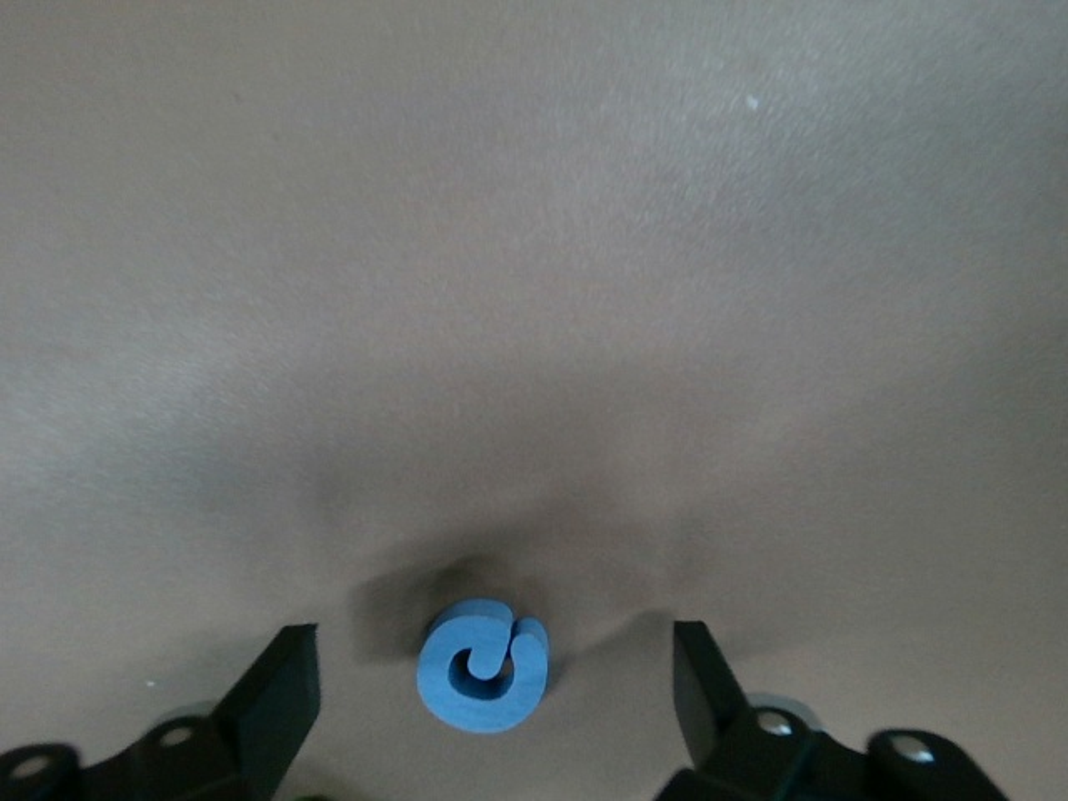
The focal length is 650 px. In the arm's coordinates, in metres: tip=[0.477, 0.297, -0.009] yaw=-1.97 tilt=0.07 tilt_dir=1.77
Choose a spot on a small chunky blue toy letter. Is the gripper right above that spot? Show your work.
Small chunky blue toy letter: pixel (469, 688)
Going straight down, the gripper lands at: (494, 638)
Error right in the image: about -0.005 m
Error up in the image: about -0.008 m
Image right, in the arm's axes = (cos(yaw), sin(yaw)) = (cos(-1.97), sin(-1.97)) = (-0.389, -0.921)
Image up, in the arm's axes = (-sin(yaw), cos(yaw)) = (0.921, -0.389)
Move = error right * image right + error up * image up = -0.005 * (-0.389, -0.921) + (-0.008) * (0.921, -0.389) = (-0.005, 0.008) m
Target = tip + move = (0.477, 0.297) + (-0.005, 0.008) = (0.472, 0.305) m
Distance to move = sqrt((-0.005)^2 + 0.008^2) = 0.009 m
Lined up (within 0.02 m)? 0.009 < 0.02, so yes
